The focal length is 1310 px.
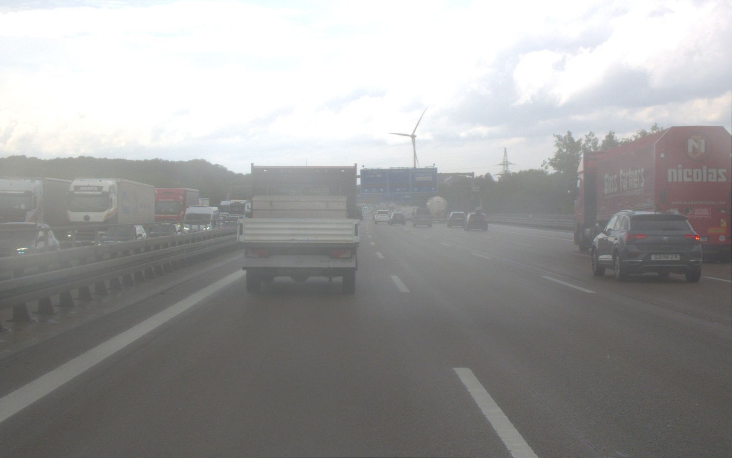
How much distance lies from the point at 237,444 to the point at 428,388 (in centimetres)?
299

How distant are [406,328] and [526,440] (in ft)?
25.8

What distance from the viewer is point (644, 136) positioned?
37.6m

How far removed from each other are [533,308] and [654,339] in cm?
454

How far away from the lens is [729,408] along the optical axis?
984 cm

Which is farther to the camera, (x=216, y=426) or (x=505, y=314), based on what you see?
(x=505, y=314)

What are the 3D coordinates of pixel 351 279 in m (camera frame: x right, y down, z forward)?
(-0.19, 0.88, 21.07)

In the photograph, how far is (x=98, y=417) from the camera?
357 inches

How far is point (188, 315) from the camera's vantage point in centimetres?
1807

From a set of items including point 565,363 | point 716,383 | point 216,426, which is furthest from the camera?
point 565,363

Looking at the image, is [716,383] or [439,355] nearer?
[716,383]

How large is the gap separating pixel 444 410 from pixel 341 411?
2.50ft

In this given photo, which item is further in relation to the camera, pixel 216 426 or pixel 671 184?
pixel 671 184

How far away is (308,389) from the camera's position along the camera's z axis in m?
10.7

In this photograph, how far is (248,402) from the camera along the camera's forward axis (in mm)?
9950

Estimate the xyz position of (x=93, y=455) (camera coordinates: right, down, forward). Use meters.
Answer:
(-1.61, 1.37, 7.80)

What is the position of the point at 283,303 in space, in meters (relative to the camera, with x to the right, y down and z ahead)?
(-1.23, 1.21, 19.94)

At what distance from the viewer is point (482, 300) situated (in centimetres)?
2123

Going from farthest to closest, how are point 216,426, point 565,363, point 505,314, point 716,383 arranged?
1. point 505,314
2. point 565,363
3. point 716,383
4. point 216,426

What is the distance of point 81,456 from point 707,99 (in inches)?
1266

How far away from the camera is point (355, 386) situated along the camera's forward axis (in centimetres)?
1118

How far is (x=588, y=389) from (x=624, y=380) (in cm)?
57

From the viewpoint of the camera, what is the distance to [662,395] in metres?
10.5
